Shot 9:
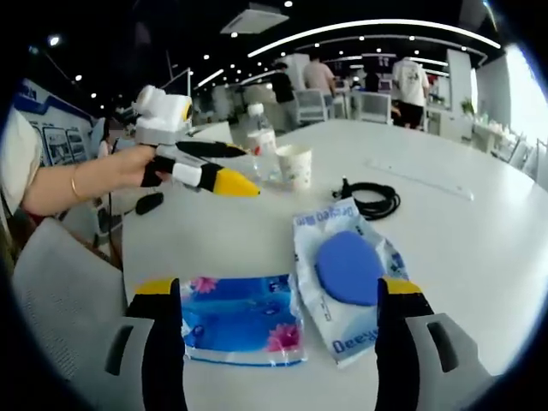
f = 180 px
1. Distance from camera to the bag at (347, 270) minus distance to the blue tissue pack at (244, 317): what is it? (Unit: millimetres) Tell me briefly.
31mm more distance.
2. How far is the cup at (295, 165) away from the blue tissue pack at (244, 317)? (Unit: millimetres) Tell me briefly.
It's about 259mm.
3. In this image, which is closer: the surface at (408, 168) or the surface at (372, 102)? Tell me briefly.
The surface at (408, 168), I think.
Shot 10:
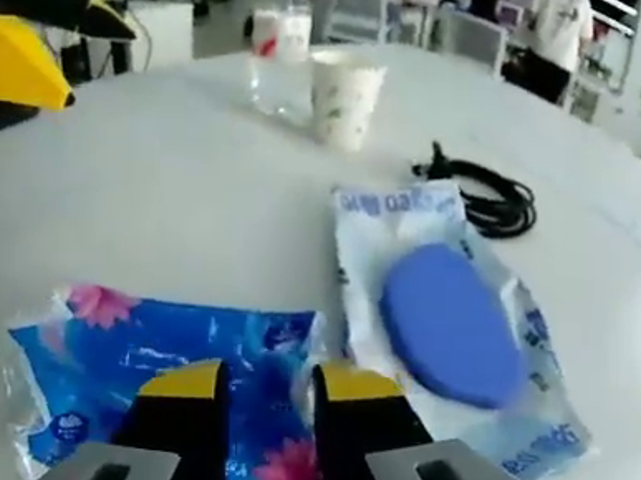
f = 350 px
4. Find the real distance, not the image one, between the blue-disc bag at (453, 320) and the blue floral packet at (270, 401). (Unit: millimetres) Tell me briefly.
That's roughly 98mm.
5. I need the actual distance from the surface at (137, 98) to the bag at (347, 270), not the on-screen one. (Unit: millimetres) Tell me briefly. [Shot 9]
320mm
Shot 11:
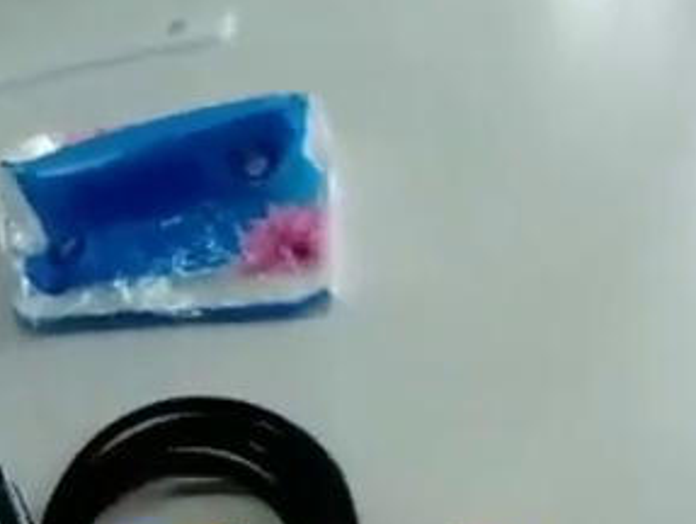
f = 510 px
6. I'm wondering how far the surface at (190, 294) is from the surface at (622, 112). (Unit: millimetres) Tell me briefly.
They're about 246mm apart.
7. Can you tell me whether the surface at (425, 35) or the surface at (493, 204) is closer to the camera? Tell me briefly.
The surface at (493, 204) is nearer.
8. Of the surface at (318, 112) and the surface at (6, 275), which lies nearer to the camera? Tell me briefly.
It's the surface at (6, 275).
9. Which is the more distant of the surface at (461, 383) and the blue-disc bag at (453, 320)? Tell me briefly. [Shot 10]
The blue-disc bag at (453, 320) is deeper.
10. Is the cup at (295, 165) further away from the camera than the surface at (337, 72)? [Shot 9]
nope
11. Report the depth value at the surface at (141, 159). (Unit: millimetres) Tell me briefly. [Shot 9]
Estimated at 175mm.
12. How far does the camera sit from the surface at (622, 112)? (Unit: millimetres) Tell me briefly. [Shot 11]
Looks like 256mm.
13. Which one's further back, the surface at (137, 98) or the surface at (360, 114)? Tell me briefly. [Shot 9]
The surface at (360, 114) sits farther back.
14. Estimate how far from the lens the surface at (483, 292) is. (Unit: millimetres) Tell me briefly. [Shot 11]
About 180mm from the camera.
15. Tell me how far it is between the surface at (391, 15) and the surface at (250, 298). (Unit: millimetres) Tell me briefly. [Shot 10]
approx 3071mm
